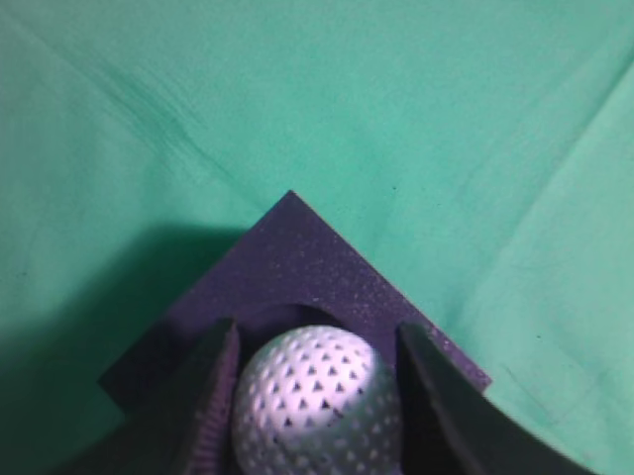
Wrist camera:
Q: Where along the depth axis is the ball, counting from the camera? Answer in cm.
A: 9.7 cm
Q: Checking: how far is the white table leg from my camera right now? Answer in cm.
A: no white table leg in this image
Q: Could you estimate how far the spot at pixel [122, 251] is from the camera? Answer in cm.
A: 25.1 cm
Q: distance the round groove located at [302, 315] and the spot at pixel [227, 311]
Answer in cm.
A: 2.5 cm
